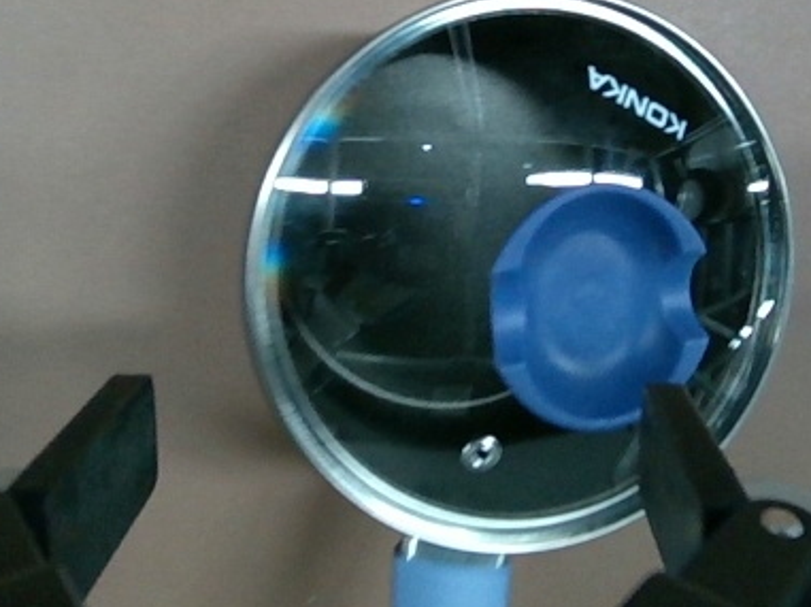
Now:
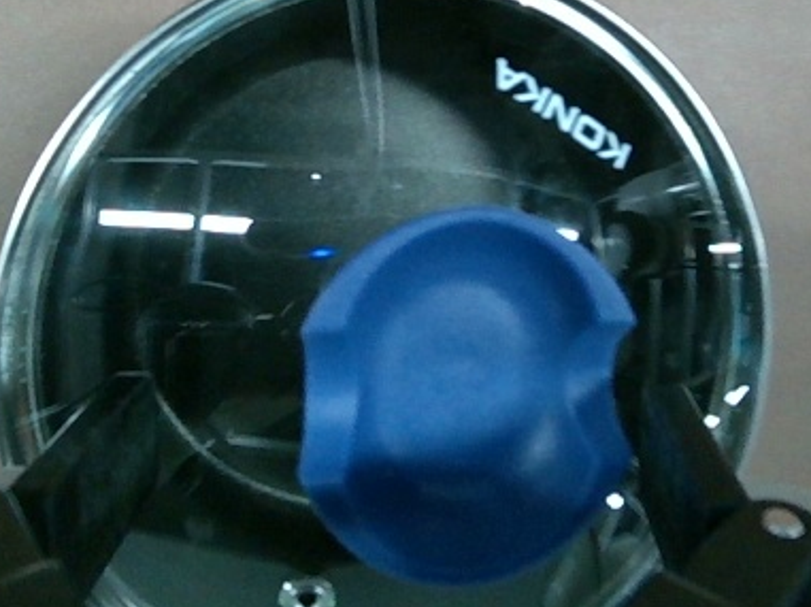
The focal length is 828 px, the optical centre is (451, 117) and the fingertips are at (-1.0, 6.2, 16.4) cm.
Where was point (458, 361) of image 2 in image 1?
[587, 285]
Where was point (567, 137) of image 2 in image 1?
[641, 120]
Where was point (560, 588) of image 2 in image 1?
[628, 462]
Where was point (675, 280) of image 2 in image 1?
[739, 222]
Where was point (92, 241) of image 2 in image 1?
[300, 220]
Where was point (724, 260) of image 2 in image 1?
[756, 199]
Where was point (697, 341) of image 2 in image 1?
[735, 266]
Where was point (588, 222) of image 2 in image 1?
[649, 171]
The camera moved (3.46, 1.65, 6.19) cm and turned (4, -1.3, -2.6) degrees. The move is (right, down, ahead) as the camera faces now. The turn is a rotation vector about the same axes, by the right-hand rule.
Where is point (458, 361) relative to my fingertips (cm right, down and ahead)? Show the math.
In image 1: (587, 285)
Lens distortion: small
Corrected for the turn = (587, 285) rotated by (-4, 1.3, 2.6) degrees = (600, 354)
Parallax in x = 600 - 458 = 142 px
Pixels from centre = 600 - 451 = 149 px
Depth = (focal length * move right - pixels from centre * move ahead) / parallax = (828 * 3.46 - 149 * 6.19) / 142 = (2864.88 - 922.31) / 142 = 1942.57 / 142 = 13.7 cm
Right of the camera = (x - centre x) * depth / focal length = (458 - 451) * 13.7 / 828 = 0.1 cm
Down from the camera = (y - centre y) * depth / focal length = (361 - 117) * 13.7 / 828 = 4.0 cm
Offset = (right, down, depth) - fingertips = (0.1, 4.0, 13.7) - (-1.0, 6.2, 16.4) = (1.1, -2.2, -2.7) cm
If I closed now, would that point be between the fingertips? no
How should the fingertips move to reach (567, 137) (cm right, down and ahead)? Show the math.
In image 1: (641, 120)
Lens distortion: small
Corrected for the turn = (641, 120) rotated by (-4, 1.3, 2.6) degrees = (660, 187)
Parallax in x = 660 - 567 = 93 px
Pixels from centre = 660 - 451 = 209 px
Depth = (focal length * move right - pixels from centre * move ahead) / parallax = (828 * 3.46 - 209 * 6.19) / 93 = (2864.88 - 1293.71) / 93 = 1571.17 / 93 = 16.9 cm
Right of the camera = (x - centre x) * depth / focal length = (567 - 451) * 16.9 / 828 = 2.4 cm
Down from the camera = (y - centre y) * depth / focal length = (137 - 117) * 16.9 / 828 = 0.4 cm
Offset = (right, down, depth) - fingertips = (2.4, 0.4, 16.9) - (-1.0, 6.2, 16.4) = (3.4, -5.8, 0.5) cm
If I closed now, would that point be between the fingertips? no
